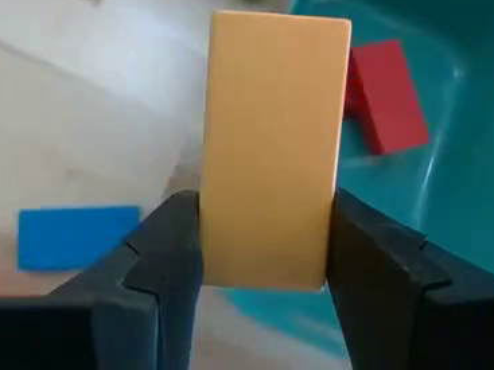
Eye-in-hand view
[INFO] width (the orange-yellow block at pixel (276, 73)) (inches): 1
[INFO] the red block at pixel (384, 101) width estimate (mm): 34
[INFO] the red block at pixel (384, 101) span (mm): 60
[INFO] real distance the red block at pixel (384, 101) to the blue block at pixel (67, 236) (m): 0.18
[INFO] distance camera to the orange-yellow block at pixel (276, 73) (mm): 90
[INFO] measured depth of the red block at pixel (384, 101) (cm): 24
